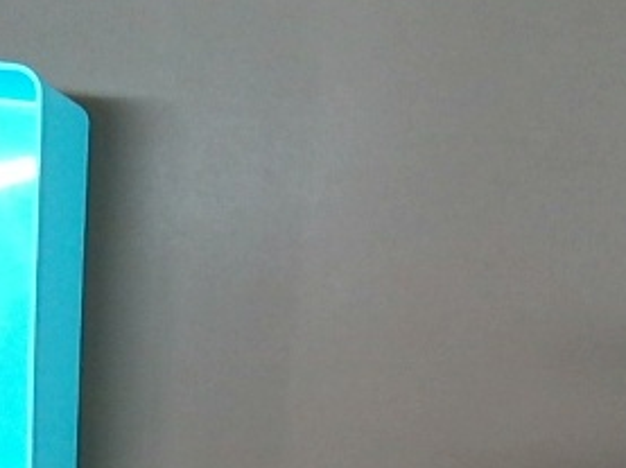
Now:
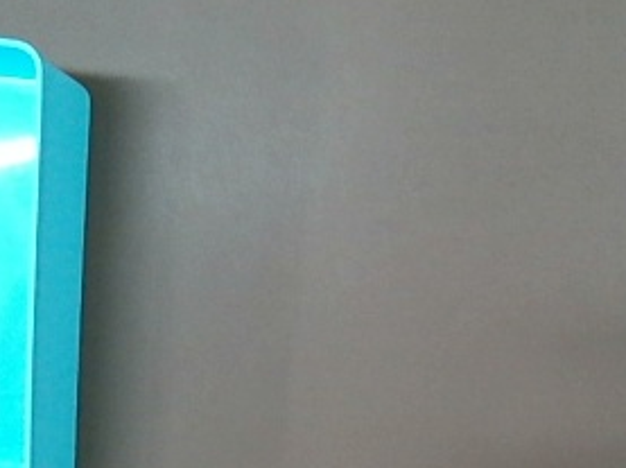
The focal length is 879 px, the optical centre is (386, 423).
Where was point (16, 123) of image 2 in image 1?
[17, 144]
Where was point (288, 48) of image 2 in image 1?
[282, 68]
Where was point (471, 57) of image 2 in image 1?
[462, 75]
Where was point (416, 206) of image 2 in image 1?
[410, 221]
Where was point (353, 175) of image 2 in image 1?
[348, 191]
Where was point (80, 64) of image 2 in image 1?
[78, 86]
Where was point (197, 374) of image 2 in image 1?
[196, 388]
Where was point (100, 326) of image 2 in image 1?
[100, 342]
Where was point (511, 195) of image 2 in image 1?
[503, 209]
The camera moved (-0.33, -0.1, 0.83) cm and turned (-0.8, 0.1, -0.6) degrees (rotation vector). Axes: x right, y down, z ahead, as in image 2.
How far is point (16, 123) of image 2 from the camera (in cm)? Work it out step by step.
Same point in image 1: (17, 144)
Lens distortion: small
Corrected for the turn = (17, 144) rotated by (0.8, -0.1, 0.6) degrees = (17, 126)
Parallax in y = 126 - 123 = 3 px, too small to triangulate
Depth: about 59.8 cm
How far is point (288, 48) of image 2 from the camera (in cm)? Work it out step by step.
Same point in image 1: (282, 68)
Lens distortion: small
Corrected for the turn = (282, 68) rotated by (0.8, -0.1, 0.6) degrees = (284, 52)
Parallax in x = 284 - 288 = -4 px, too small to triangulate
Depth: about 58.1 cm
